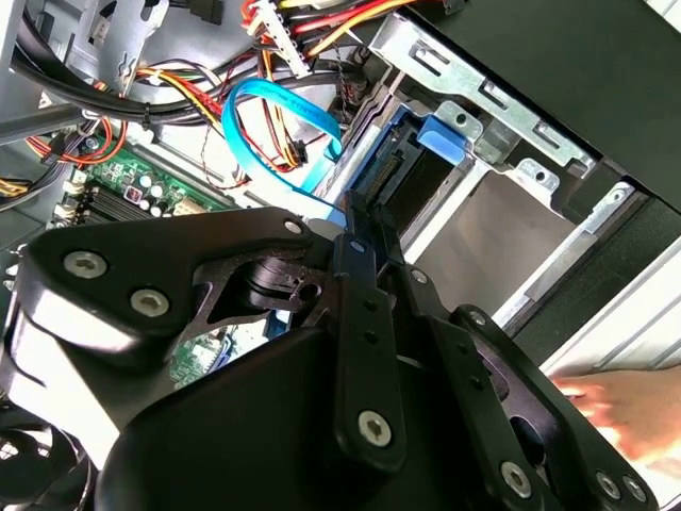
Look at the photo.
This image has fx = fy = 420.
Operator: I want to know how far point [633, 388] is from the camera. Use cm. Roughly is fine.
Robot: 38
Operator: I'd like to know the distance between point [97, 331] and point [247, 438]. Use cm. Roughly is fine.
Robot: 3
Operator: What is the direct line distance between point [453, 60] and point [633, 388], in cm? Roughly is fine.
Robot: 39
